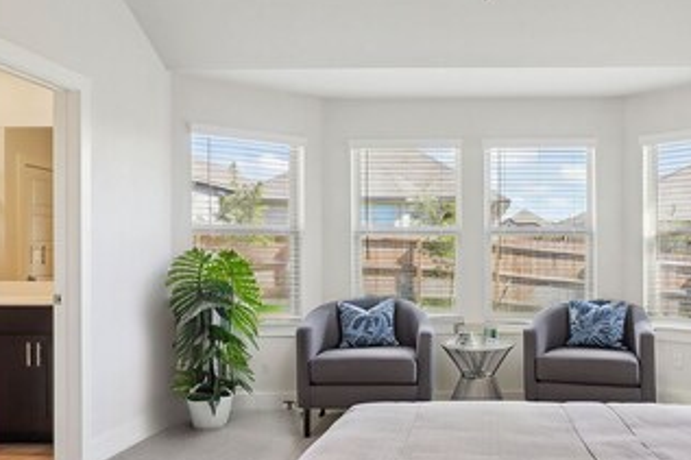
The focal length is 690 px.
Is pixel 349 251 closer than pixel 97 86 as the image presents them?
No

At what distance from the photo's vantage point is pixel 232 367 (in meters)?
5.20

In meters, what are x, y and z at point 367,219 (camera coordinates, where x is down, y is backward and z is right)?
(-0.09, -6.10, 0.22)

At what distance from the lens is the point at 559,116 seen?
574cm

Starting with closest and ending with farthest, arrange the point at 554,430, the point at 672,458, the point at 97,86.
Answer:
the point at 672,458
the point at 554,430
the point at 97,86

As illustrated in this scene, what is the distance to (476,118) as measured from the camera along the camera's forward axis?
19.3ft

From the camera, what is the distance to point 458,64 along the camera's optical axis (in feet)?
16.2

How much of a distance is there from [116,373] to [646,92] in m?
4.46

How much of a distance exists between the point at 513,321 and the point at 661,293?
49.3 inches

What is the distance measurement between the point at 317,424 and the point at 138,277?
1.62m

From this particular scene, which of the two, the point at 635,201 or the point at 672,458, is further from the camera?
the point at 635,201

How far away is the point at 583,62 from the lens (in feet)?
15.6

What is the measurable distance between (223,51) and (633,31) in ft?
9.38

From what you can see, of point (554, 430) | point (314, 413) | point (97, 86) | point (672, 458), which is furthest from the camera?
point (314, 413)

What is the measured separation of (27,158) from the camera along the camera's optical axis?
220 inches

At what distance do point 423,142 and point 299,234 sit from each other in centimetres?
131

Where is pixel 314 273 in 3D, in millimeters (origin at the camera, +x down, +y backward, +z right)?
(382, -6042, -231)

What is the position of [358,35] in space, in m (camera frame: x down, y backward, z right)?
(-1.32, -4.91, 0.12)

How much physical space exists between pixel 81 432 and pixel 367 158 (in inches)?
122

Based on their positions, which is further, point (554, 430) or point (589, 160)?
point (589, 160)

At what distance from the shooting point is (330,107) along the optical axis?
20.2 feet

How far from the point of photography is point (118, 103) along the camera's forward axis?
4897 mm

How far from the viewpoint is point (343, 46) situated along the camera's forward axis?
501 cm
